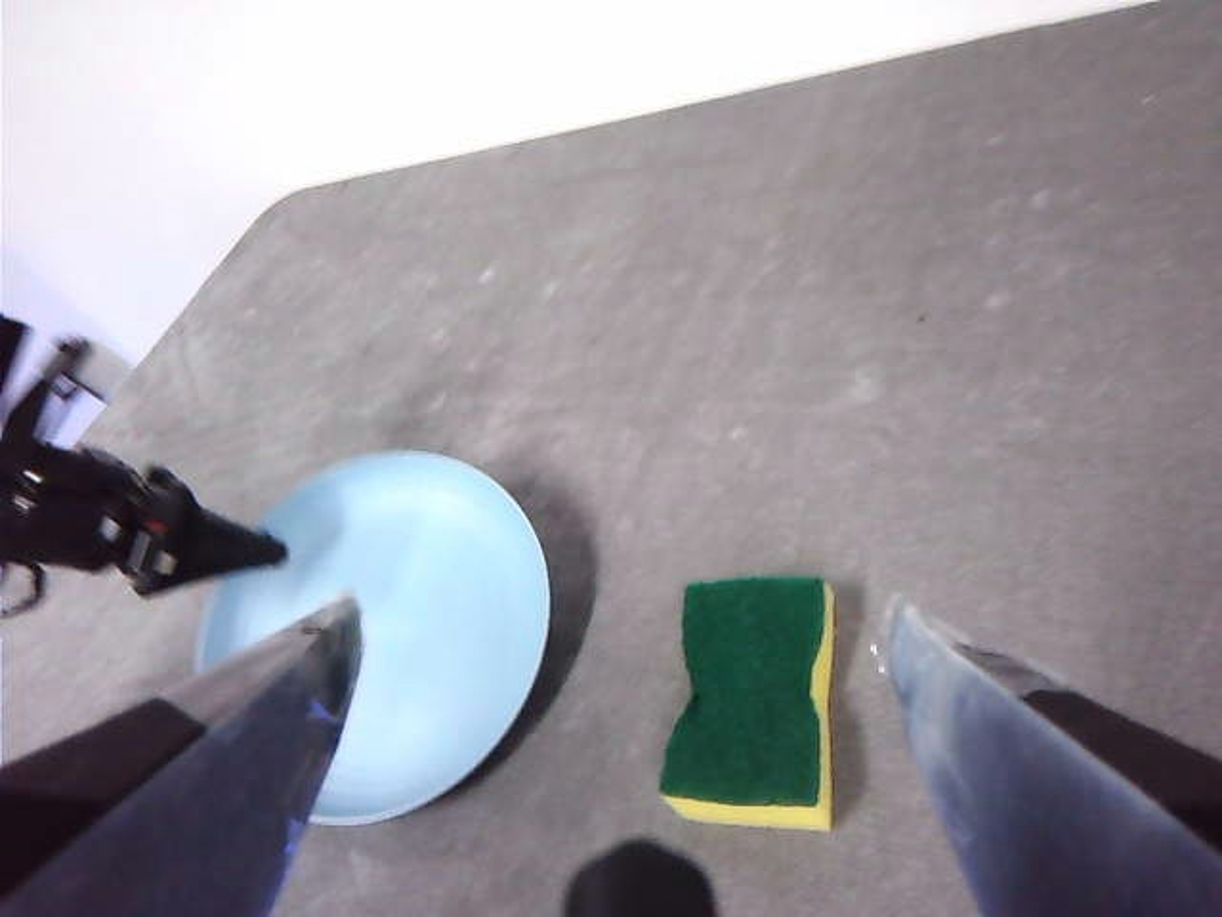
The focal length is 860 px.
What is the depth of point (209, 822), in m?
0.09
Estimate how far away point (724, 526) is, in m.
0.46
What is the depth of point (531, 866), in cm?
39.4
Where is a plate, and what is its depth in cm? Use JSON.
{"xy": [392, 631], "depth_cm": 51.1}
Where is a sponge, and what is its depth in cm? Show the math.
Pixel: (751, 698)
Endpoints: (746, 825), (749, 577)
Span in pixels = √((749 - 746)² + (825 - 577)²) = 248 px
Real span ≈ 10.4 cm
Distance = focal length · real span / span in pixels = 860 · 10.4 / 248 = 36.1 cm
